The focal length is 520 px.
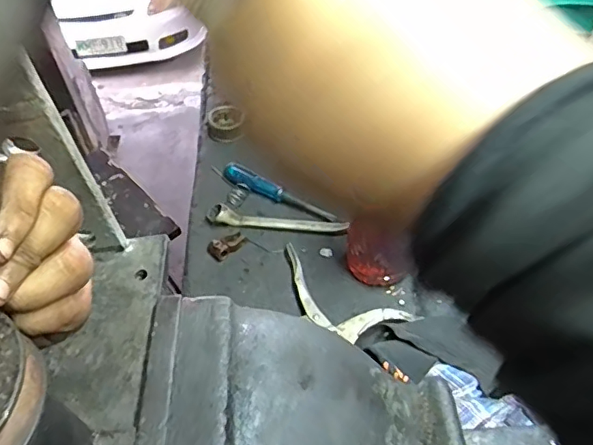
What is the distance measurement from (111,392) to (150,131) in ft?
6.728

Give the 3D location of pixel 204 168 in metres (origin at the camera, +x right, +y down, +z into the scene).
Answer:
(-0.146, -0.084, 0.823)

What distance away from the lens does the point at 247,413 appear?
282 millimetres

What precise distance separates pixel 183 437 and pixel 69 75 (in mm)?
1860

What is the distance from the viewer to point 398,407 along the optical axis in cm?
34.1

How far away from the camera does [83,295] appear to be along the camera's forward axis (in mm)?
233

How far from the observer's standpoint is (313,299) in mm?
630

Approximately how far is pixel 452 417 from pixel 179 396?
7.19 inches

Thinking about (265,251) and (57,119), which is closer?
(57,119)

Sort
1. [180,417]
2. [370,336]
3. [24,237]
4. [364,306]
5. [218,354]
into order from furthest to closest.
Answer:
[364,306]
[370,336]
[218,354]
[180,417]
[24,237]

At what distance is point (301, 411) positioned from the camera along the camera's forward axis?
290 millimetres

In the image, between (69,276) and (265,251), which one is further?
(265,251)

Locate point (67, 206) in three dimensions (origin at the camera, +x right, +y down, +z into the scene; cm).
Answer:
(-9.4, -0.7, 21.2)

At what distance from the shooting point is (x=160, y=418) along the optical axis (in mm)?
270

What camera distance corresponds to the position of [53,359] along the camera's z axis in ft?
1.009

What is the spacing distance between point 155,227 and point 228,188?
0.443m

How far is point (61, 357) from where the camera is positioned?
0.309 meters

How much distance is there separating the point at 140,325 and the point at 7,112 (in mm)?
141

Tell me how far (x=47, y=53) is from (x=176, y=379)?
5.690 ft

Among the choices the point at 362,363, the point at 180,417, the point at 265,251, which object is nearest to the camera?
the point at 180,417

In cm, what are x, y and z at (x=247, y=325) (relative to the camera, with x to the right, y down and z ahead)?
(-3.0, 6.3, 31.9)

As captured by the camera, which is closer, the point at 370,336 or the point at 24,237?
the point at 24,237

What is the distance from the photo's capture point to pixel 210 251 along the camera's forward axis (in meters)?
0.694
